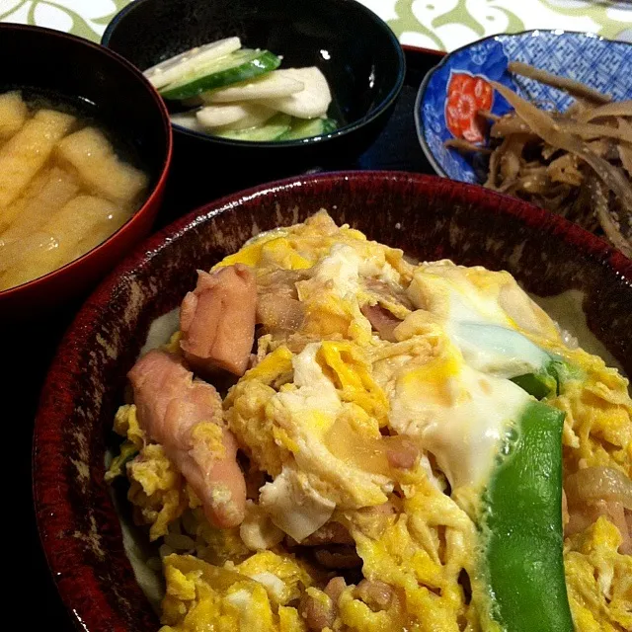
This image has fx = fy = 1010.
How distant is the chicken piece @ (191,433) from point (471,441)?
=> 67 mm.
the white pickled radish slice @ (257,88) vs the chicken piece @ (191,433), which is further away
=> The white pickled radish slice.
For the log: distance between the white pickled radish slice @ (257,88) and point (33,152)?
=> 89 mm.
